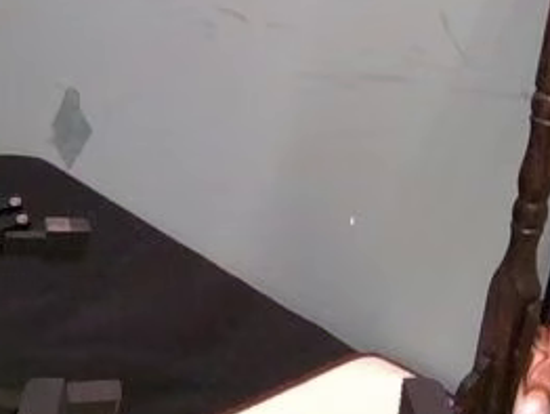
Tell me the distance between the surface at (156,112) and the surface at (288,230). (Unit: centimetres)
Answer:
Around 15.3cm
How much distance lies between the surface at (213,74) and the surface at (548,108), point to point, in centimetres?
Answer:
Around 32.0cm
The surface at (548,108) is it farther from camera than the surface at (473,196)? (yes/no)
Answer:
No
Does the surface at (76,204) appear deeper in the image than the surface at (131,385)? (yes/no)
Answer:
Yes
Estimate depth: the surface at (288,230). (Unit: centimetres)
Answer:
Around 54.5cm
